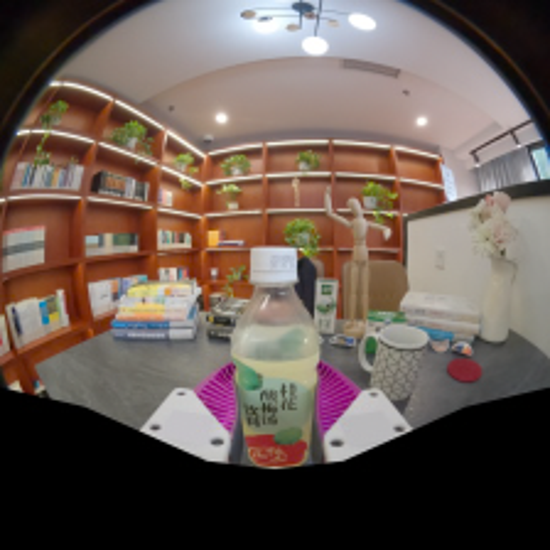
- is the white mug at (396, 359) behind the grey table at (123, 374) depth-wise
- No
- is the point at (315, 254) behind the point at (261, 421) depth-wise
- Yes
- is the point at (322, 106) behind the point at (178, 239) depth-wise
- No
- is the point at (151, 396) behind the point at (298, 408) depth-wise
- Yes
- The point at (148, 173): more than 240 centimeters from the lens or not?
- No
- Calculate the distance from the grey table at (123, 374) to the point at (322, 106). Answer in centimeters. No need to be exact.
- ~248 centimeters
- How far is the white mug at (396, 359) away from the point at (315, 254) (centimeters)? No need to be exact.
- ~211 centimeters
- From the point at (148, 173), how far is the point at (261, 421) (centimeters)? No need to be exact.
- ~233 centimeters
